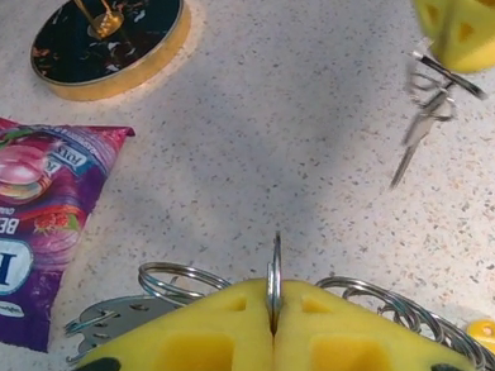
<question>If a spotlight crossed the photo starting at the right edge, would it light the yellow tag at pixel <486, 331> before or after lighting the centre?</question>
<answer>Before.</answer>
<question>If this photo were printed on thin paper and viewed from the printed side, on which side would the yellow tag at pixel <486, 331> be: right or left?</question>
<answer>Right.</answer>
